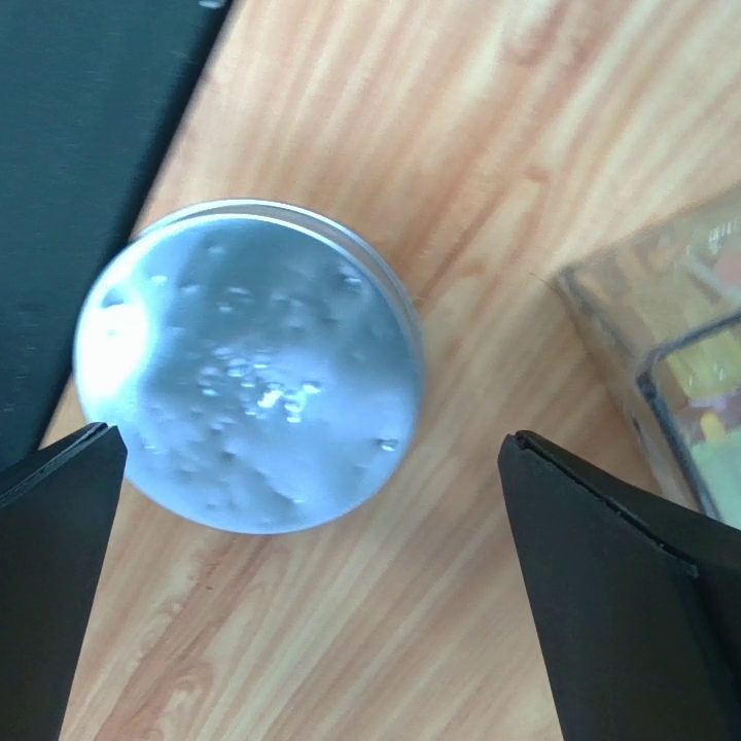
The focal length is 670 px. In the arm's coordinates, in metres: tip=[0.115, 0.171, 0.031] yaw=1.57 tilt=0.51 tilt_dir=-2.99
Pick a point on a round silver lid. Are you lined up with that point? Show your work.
Round silver lid: at (250, 362)
Going straight down, the gripper lands at: (315, 418)
Gap right in the image ≈ -0.015 m
Gap up in the image ≈ 0.014 m
Image right, in the arm's axes = (cos(yaw), sin(yaw)) = (cos(1.57), sin(1.57)) = (0.001, 1.000)
Image up, in the arm's axes = (-sin(yaw), cos(yaw)) = (-1.000, 0.001)
Move = gap right · image right + gap up · image up = -0.015 · (0.001, 1.000) + 0.014 · (-1.000, 0.001) = (-0.014, -0.015) m
New position = tip + move = (0.115, 0.171) + (-0.014, -0.015) = (0.101, 0.156) m
Distance to move = √((-0.014)² + (-0.015)²) = 0.021 m
Lined up (within 0.02 m)? 0.021 ≥ 0.02, so no
